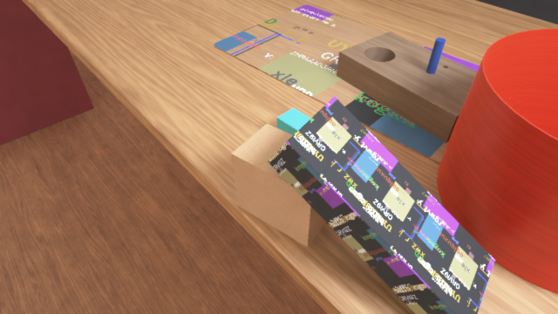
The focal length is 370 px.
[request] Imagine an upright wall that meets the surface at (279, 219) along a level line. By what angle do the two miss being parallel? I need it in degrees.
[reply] About 0°.
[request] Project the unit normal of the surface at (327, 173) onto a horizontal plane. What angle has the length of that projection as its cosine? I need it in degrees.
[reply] About 59°.
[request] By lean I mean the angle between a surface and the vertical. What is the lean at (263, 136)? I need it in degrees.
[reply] About 90°.
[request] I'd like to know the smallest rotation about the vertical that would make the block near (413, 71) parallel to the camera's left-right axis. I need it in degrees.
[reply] About 53°.
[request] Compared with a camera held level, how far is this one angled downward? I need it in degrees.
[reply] About 44°.
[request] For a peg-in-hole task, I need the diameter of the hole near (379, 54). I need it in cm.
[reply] About 4 centimetres.
